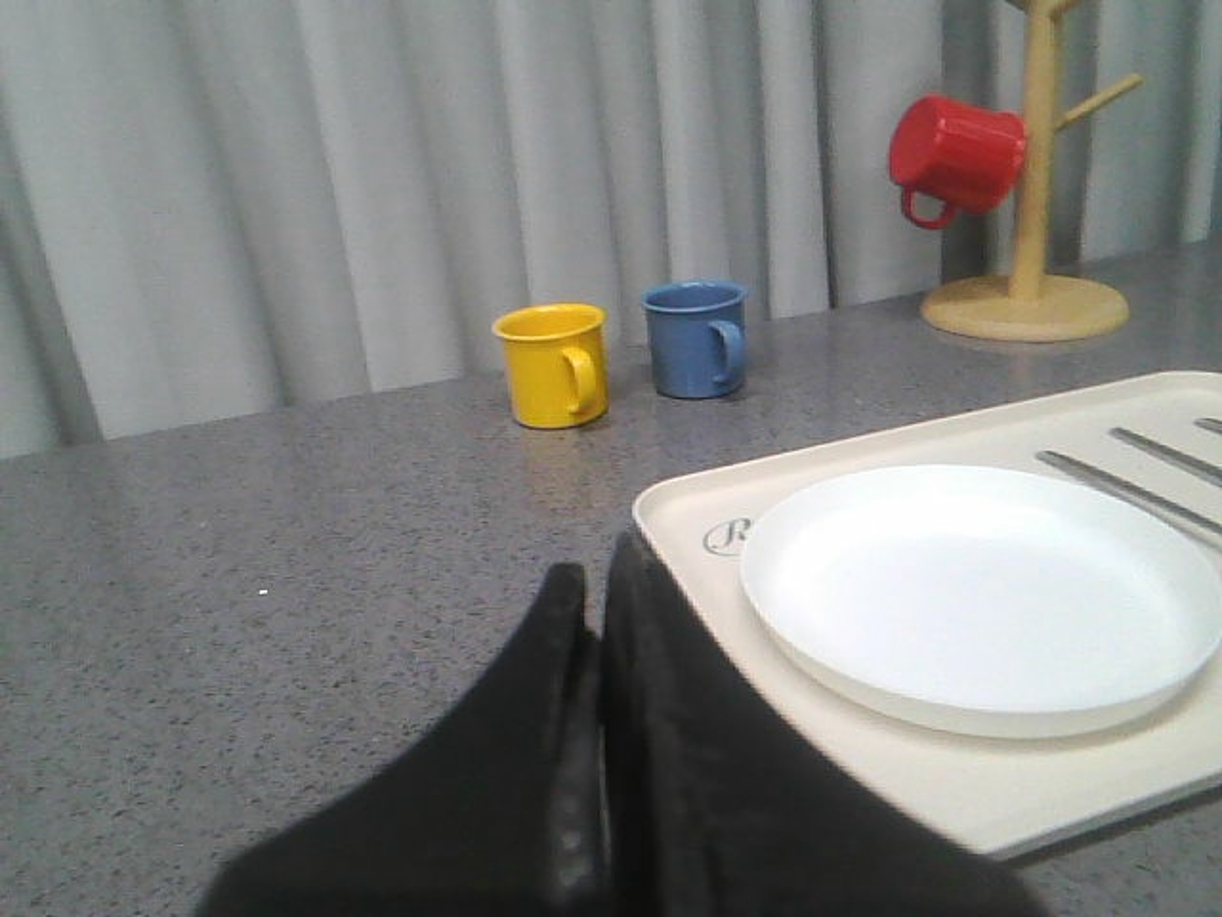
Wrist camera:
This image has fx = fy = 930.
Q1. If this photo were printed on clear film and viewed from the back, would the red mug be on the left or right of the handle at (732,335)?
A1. left

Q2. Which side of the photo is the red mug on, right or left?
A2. right

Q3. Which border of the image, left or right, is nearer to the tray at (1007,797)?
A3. right

